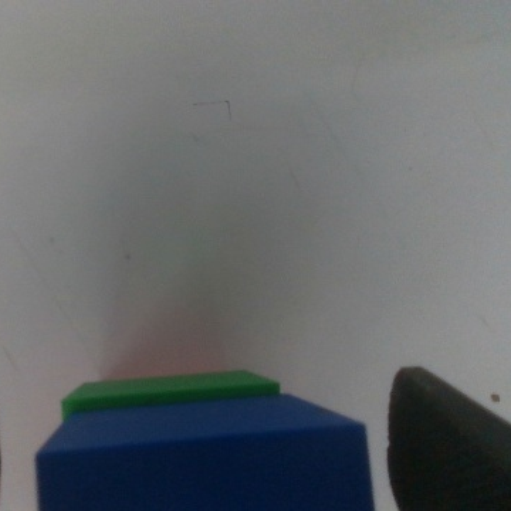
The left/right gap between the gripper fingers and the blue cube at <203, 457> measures one millimetre to the right.
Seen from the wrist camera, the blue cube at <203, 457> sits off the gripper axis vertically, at sixteen millimetres down.
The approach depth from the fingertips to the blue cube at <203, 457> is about seven millimetres.
